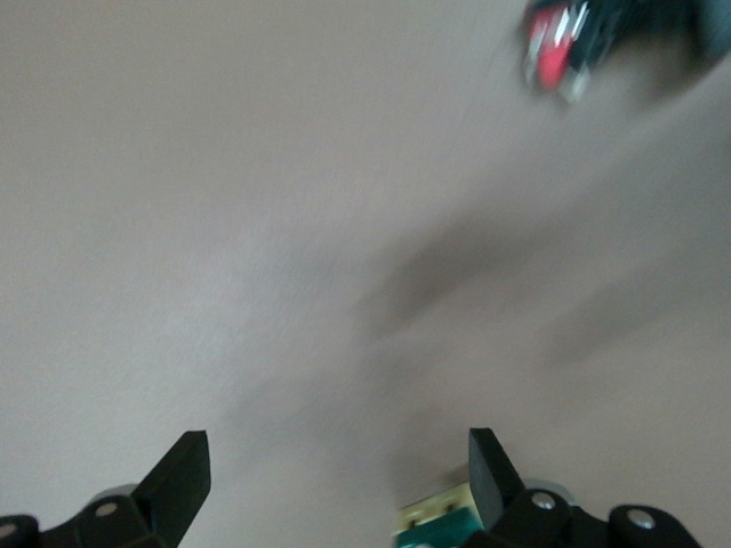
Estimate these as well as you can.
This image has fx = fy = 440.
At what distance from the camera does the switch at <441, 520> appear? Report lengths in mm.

I'd estimate 208 mm.

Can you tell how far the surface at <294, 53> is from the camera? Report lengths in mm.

Maybe 182 mm.

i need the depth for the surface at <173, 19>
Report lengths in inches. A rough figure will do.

It's roughly 7 in from the lens.

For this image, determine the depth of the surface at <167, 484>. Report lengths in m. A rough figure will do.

It's 0.12 m away.

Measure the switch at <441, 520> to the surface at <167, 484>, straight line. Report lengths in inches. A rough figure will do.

6 in or so.

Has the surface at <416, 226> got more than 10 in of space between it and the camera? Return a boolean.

False

